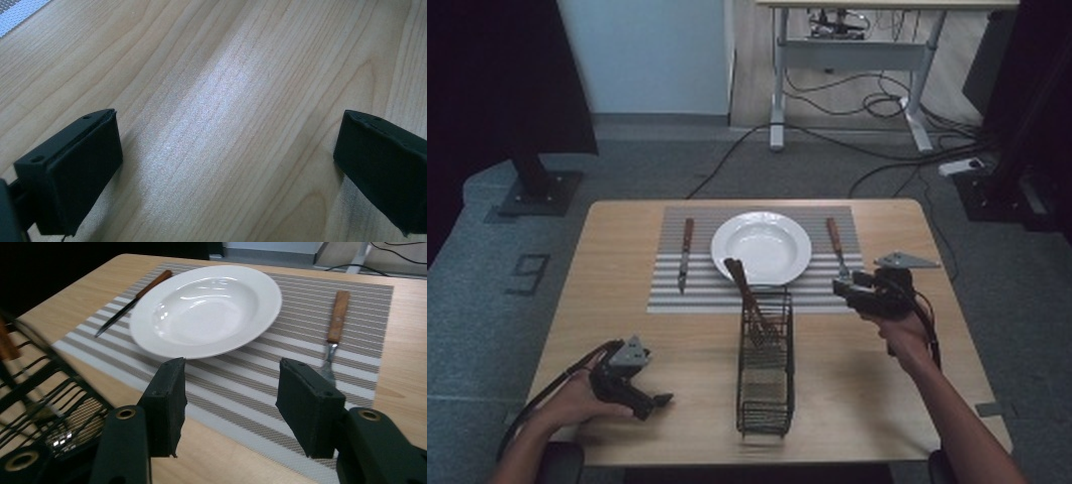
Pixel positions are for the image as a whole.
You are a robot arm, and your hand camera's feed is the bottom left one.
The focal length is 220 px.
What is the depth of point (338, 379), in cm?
22.8
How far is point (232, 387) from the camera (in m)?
0.246
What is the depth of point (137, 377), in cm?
28.3
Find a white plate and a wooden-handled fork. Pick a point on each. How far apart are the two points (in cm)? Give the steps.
White plate: at (206, 311), depth ≈ 34.0 cm
Wooden-handled fork: at (334, 322), depth ≈ 27.0 cm
Offset across the image ≈ 16.3 cm
Depth offset = 34.0 − 27.0 = 7.0 cm
Distance = √(offset across the image² + depth offset²) = √(16.3² + 7.0²) = 17.7 cm
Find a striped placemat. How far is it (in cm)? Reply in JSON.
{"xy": [302, 322], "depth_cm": 29.6}
